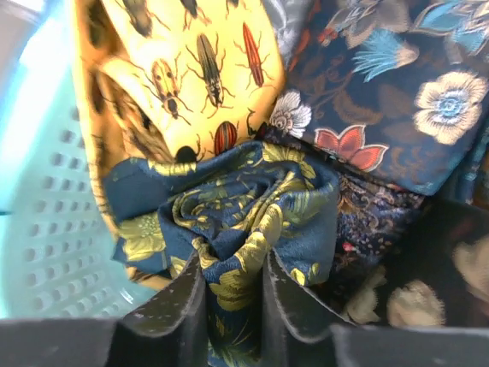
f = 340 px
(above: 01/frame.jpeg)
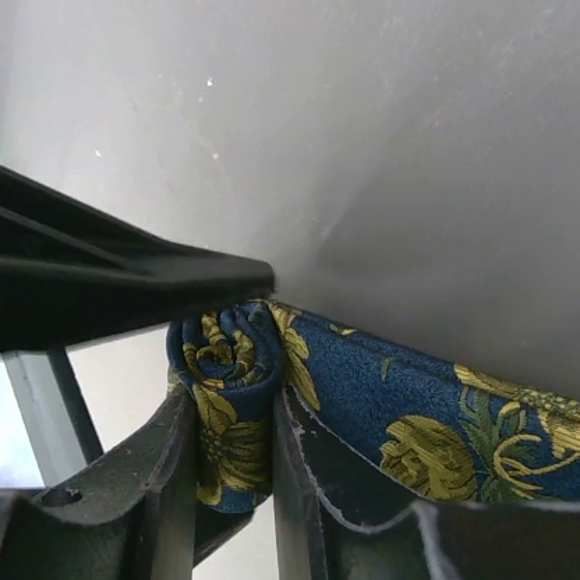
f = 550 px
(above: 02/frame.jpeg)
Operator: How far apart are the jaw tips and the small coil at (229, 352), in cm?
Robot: 1.5 cm
